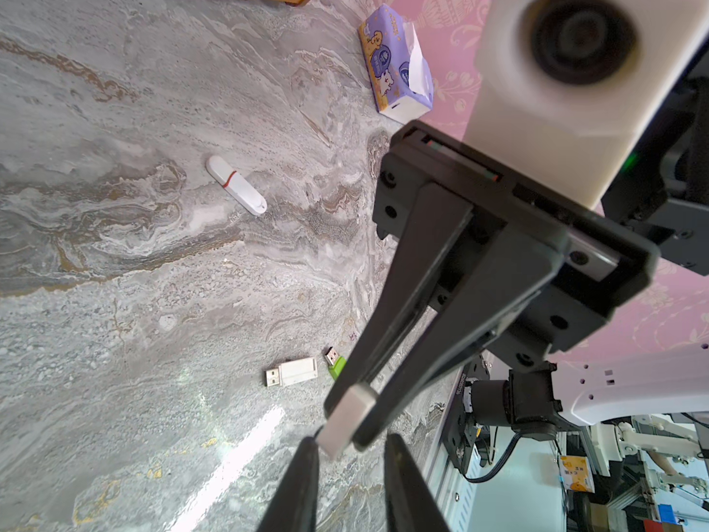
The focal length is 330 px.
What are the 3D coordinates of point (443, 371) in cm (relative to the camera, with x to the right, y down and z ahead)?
(3.4, 3.8, 12.6)

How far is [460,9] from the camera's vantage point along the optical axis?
590mm

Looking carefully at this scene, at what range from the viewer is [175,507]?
0.20m

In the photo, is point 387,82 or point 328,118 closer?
point 328,118

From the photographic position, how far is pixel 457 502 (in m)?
0.44

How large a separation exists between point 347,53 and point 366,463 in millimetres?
504

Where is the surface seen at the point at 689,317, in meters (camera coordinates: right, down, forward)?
(0.625, 0.090, 0.609)

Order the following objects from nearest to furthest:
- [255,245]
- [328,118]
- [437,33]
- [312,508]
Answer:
[312,508] < [255,245] < [328,118] < [437,33]

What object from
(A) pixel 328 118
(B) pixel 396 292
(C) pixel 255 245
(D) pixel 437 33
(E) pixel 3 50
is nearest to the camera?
(B) pixel 396 292

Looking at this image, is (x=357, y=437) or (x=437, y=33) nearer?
(x=357, y=437)

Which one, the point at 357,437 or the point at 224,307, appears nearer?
the point at 357,437

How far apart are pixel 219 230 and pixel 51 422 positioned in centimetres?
14.7

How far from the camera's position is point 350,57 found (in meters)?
0.48

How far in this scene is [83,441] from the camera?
17.5 cm

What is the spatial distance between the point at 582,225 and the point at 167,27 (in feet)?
1.06

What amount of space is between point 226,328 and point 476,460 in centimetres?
45.5

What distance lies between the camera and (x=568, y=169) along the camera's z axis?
104 mm

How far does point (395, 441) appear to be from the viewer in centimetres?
9.0

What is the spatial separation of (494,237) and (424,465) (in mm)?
391

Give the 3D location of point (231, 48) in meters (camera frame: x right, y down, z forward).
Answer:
(-0.118, -0.195, 0.311)

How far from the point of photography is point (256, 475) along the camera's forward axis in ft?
0.80

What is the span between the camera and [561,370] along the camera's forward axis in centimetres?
41.6

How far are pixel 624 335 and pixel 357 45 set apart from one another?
2.415ft
